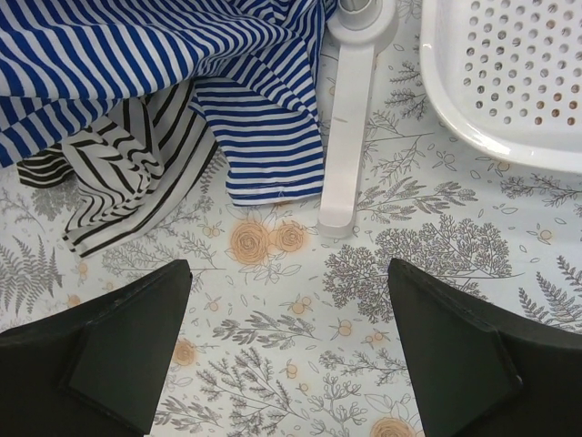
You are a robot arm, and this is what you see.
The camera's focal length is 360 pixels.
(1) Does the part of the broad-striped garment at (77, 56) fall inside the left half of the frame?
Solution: yes
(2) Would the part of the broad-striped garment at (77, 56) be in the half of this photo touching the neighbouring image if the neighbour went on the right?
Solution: no
